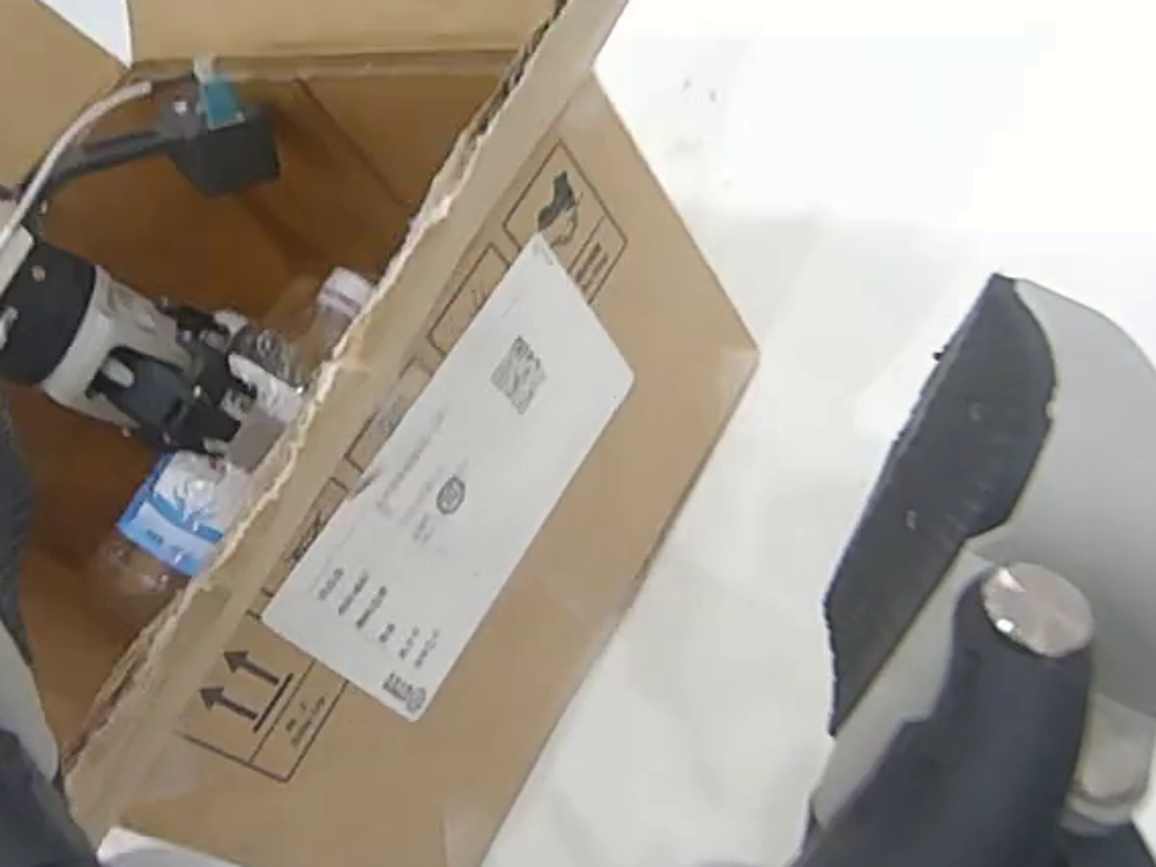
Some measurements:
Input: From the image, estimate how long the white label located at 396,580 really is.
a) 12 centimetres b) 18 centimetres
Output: a) 12 centimetres
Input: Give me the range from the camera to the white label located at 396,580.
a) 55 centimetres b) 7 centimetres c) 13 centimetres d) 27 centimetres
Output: d) 27 centimetres
